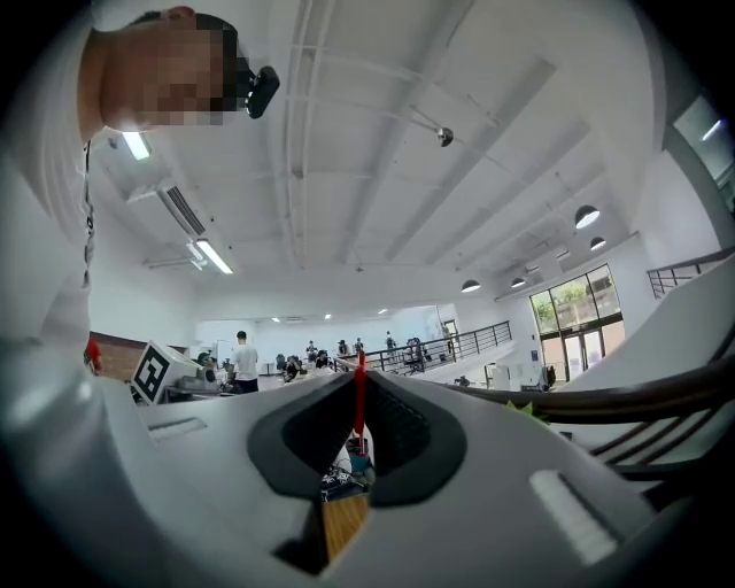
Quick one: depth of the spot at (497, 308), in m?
About 6.254m
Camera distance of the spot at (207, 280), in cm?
About 400.4cm
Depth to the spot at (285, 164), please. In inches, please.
About 74.1in
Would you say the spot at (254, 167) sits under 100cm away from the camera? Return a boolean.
False
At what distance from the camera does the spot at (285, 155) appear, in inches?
About 69.4in
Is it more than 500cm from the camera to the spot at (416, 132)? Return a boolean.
False
